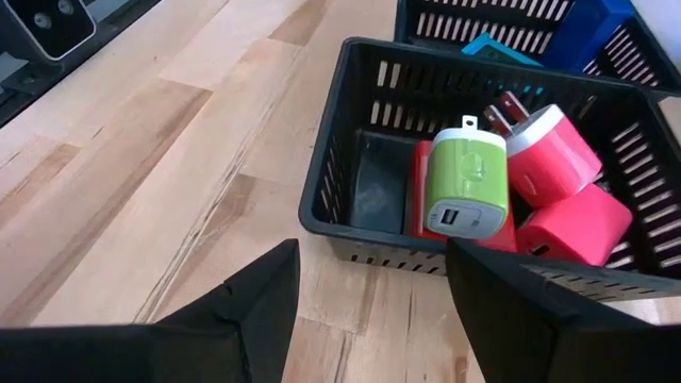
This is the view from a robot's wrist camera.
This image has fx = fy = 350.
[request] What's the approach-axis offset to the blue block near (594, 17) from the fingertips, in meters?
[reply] 0.137 m.
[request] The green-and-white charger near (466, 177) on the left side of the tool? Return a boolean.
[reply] False
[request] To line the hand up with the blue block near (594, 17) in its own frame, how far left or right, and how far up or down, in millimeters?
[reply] Right: 140 mm, then up: 82 mm.
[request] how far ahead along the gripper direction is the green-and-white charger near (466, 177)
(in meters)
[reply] 0.021 m.
